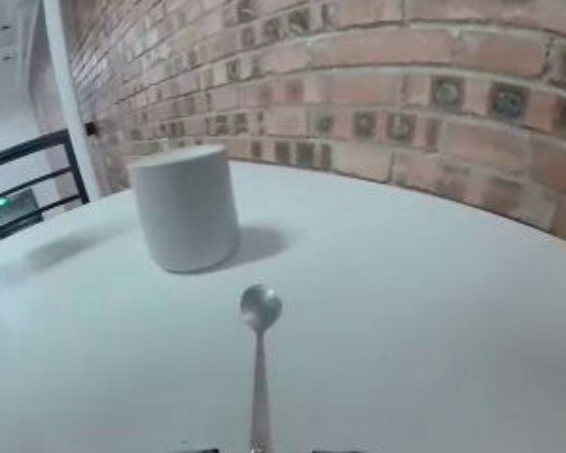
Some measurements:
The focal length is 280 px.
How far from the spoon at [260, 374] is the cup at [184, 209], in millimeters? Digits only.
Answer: 136
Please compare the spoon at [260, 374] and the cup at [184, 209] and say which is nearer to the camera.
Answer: spoon
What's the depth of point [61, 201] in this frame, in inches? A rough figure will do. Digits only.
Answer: 63
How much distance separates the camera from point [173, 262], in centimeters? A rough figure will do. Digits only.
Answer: 23
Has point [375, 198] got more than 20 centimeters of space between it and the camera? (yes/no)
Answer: Yes
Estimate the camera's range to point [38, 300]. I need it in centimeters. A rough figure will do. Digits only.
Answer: 21
